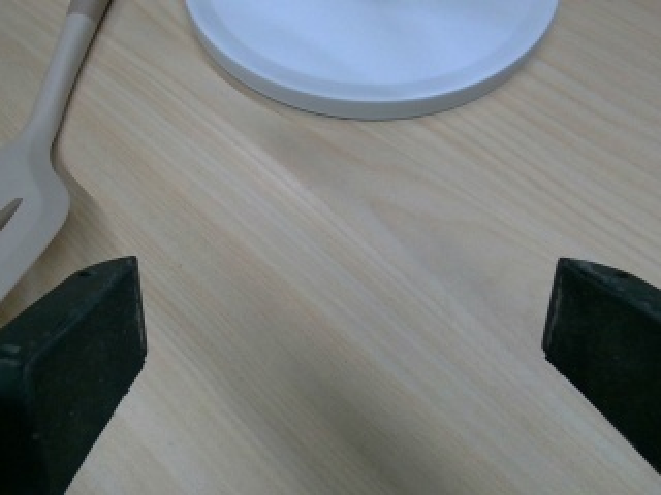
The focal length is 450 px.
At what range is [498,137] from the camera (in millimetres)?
219

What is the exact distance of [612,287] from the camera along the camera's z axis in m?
0.082

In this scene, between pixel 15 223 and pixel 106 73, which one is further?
pixel 106 73

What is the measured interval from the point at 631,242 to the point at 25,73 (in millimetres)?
305

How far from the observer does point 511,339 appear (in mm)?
180

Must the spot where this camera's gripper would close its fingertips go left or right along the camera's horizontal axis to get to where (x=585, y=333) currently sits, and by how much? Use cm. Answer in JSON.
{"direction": "right", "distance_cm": 4.6}

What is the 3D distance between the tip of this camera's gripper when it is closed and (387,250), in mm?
84

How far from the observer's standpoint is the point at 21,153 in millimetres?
193

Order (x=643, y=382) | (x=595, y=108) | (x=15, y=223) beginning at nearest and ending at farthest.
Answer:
(x=643, y=382) → (x=15, y=223) → (x=595, y=108)

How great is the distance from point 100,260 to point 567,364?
6.90 inches

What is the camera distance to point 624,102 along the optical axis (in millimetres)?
229

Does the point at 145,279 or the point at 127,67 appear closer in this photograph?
the point at 145,279

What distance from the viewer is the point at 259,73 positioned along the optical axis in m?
0.216

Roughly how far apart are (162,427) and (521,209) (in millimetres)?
174

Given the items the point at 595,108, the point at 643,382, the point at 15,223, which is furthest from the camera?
the point at 595,108

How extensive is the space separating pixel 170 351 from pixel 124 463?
0.137 ft

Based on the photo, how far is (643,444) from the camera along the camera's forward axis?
7.6 cm

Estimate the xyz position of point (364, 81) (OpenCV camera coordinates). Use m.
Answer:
(0.016, -0.080, 0.216)

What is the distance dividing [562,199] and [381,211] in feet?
0.268

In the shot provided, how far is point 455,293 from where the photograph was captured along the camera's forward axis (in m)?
0.187

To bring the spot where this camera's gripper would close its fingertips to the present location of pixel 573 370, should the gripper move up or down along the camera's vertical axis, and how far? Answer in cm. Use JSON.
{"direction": "down", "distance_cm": 1.8}

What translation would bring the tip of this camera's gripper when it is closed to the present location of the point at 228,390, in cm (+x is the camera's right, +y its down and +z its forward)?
(-4.1, 4.8, 5.6)

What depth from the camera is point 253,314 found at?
0.593 feet

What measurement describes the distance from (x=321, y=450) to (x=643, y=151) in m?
0.199

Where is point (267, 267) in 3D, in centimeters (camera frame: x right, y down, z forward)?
(-2.7, 0.8, 18.9)

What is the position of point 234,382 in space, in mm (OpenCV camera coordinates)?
(-37, 52, 170)

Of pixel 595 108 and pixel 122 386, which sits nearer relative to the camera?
pixel 122 386
